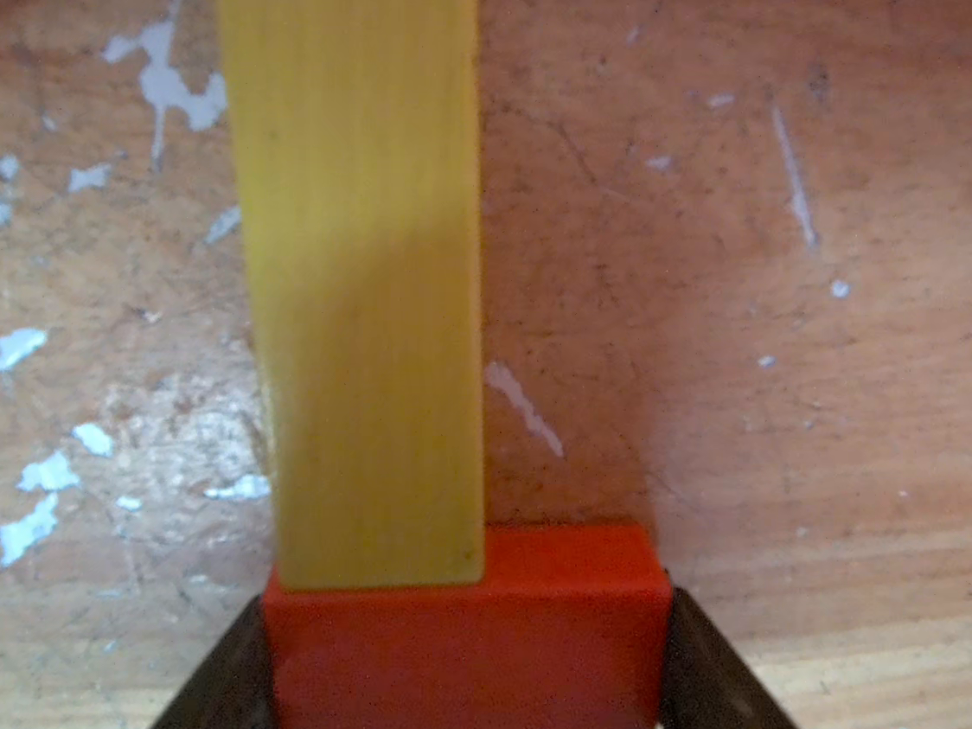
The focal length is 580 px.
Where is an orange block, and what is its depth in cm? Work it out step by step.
Pixel: (514, 662)
Edge pixels: (271, 647), (665, 633)
Size in the image = sqrt((665 - 271)^2 + (647 - 633)^2) = 394 px
Physical size: about 5.8 cm
Depth = focal length * physical size / size in the image = 580 * 5.8 / 394 = 8.5 cm
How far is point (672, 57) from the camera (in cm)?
8.4
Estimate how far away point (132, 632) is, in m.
0.102
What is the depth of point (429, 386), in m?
0.077
